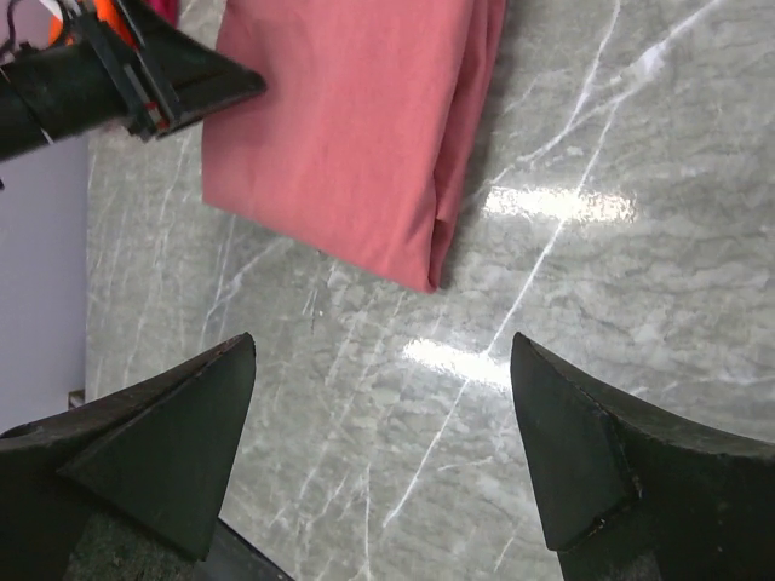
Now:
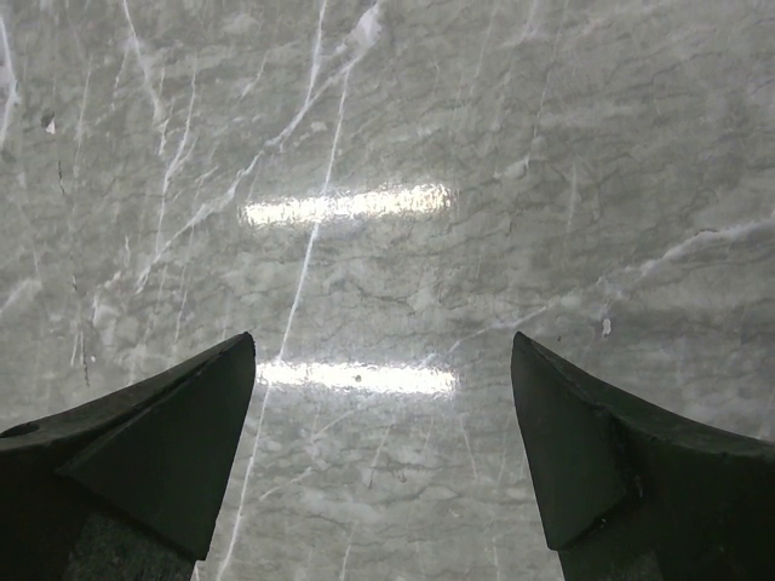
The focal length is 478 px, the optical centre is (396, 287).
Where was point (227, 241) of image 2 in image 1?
[460, 239]
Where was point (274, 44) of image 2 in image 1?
[546, 68]
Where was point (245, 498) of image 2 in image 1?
[424, 464]
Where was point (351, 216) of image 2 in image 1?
[589, 240]
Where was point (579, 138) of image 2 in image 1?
out of view
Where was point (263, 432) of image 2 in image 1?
[455, 413]
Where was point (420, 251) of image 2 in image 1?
[655, 287]
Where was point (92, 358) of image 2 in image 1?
[320, 313]
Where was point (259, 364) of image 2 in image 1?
[466, 354]
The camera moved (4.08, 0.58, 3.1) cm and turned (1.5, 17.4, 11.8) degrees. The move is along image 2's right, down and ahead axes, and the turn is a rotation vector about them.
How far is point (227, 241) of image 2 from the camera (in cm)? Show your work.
Match in image 1: (460, 239)
Lens distortion: small
Corrected for the turn = (460, 239) rotated by (-1.5, -17.4, -11.8) degrees = (305, 254)
Disparity in x = 305 - 227 = 78 px
Pixels from centre = 305 - 396 = -91 px
Depth = (focal length * move right - pixels from centre * move ahead) / disparity = (478 * 4.08 - (-91) * 3.1) / 78 = (1950.24 - (-282.1)) / 78 = 2232.34 / 78 = 28.6 cm
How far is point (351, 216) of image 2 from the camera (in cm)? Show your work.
Match in image 1: (589, 240)
Lens distortion: small
Corrected for the turn = (589, 240) rotated by (-1.5, -17.4, -11.8) degrees = (424, 234)
Disparity in x = 424 - 351 = 73 px
Pixels from centre = 424 - 396 = 28 px
Depth = (focal length * move right - pixels from centre * move ahead) / disparity = (478 * 4.08 - 28 * 3.1) / 73 = (1950.24 - 86.8) / 73 = 1863.44 / 73 = 25.5 cm
